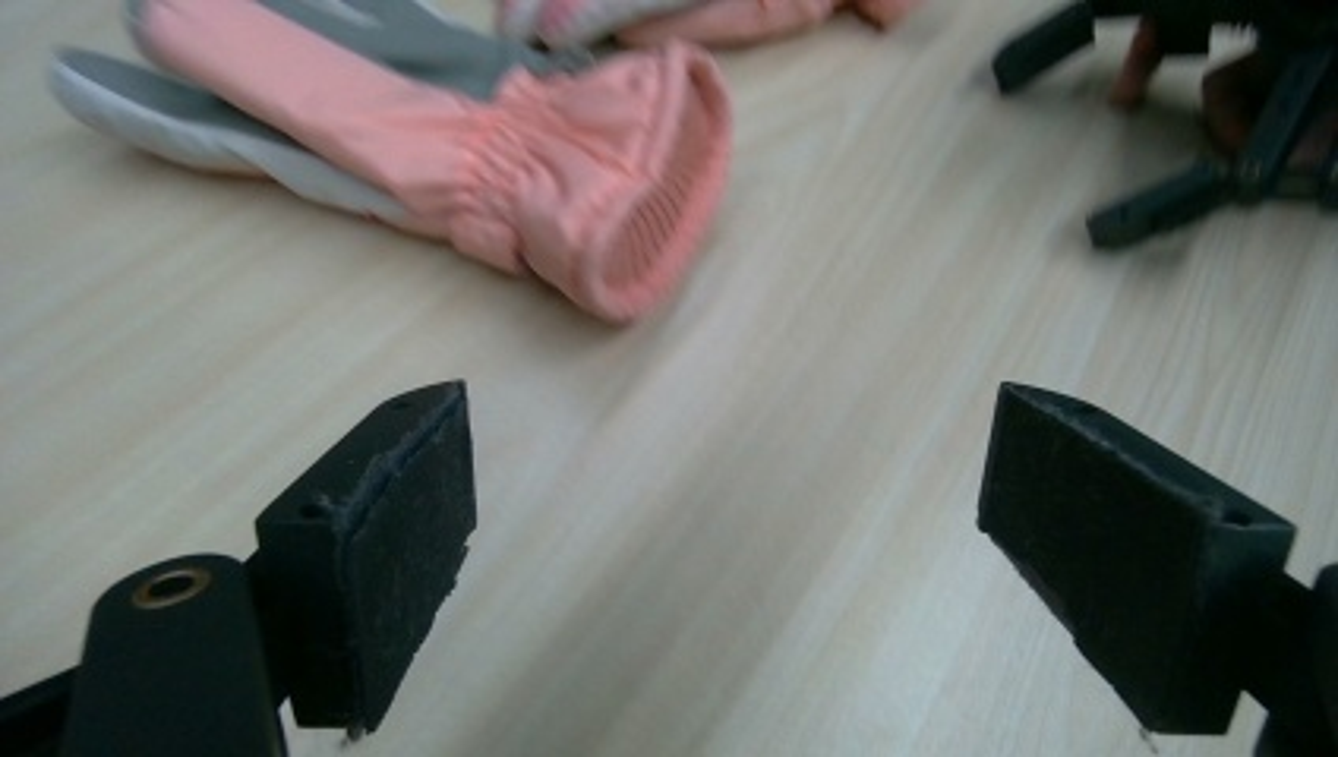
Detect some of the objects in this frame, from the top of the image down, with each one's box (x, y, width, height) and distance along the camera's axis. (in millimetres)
1. black plastic stand: [994, 0, 344, 249]; 240 mm
2. pink and gray glove: [142, 0, 590, 322]; 187 mm
3. black plastic stand: [0, 382, 477, 375]; 79 mm

